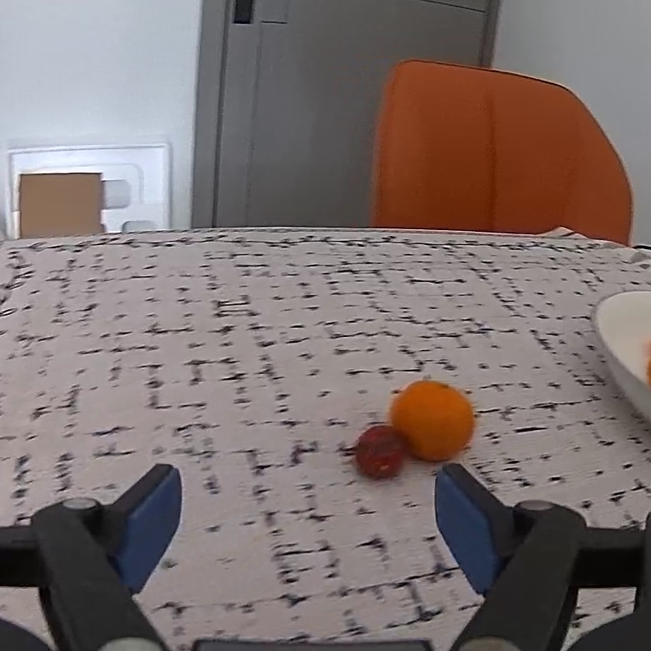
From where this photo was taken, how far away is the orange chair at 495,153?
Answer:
Approximately 89.1 cm.
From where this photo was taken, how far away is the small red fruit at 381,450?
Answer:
Approximately 28.0 cm.
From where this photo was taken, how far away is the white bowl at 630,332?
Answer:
Approximately 40.7 cm.
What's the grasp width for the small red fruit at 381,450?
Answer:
Approximately 2.6 cm.
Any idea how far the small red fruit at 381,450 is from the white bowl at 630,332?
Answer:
Approximately 24.4 cm.
